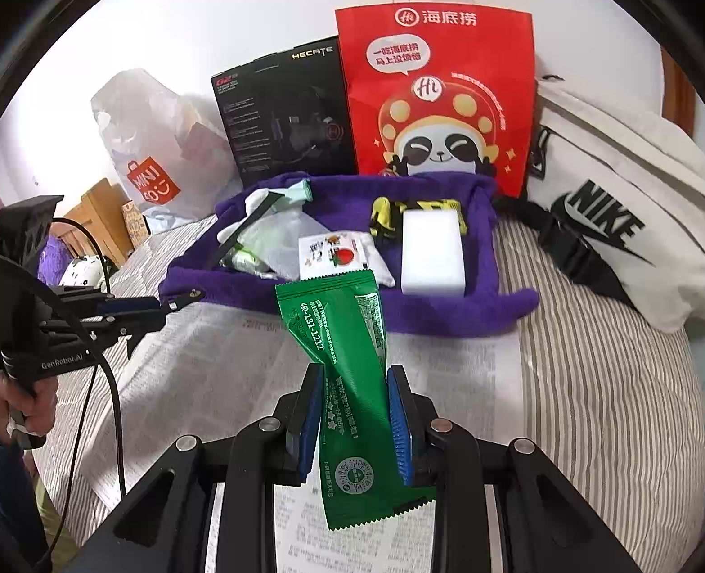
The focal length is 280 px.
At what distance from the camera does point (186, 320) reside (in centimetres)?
26.3

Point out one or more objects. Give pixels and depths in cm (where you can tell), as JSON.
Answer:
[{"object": "green foil packet", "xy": [346, 351], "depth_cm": 11.8}, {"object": "white Nike bag", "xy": [620, 212]}, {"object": "red panda bag", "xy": [440, 95], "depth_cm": 25.3}, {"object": "white sponge block", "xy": [433, 252], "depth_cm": 21.4}, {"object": "newspaper", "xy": [224, 356], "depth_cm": 22.2}, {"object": "small white sachet", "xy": [332, 254], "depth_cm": 25.3}]

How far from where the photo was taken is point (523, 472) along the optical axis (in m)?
0.048

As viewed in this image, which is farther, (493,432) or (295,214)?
(295,214)

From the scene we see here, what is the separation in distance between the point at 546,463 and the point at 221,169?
514 millimetres

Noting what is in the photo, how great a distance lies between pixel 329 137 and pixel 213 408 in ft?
1.146

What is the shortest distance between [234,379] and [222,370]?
1.7cm

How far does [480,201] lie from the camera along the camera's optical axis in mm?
281

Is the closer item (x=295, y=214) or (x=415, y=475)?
(x=415, y=475)

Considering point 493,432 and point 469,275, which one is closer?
point 493,432

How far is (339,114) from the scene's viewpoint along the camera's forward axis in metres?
0.314

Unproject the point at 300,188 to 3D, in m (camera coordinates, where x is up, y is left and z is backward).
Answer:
(0.124, 0.066, -0.332)

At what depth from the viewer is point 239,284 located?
23.8 centimetres

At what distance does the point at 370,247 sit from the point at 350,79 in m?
0.223

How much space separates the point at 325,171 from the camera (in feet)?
1.256

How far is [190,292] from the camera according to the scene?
20.4 centimetres

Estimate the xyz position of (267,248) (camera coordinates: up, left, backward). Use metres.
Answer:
(0.039, 0.086, -0.272)

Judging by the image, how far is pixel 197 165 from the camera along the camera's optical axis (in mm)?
368
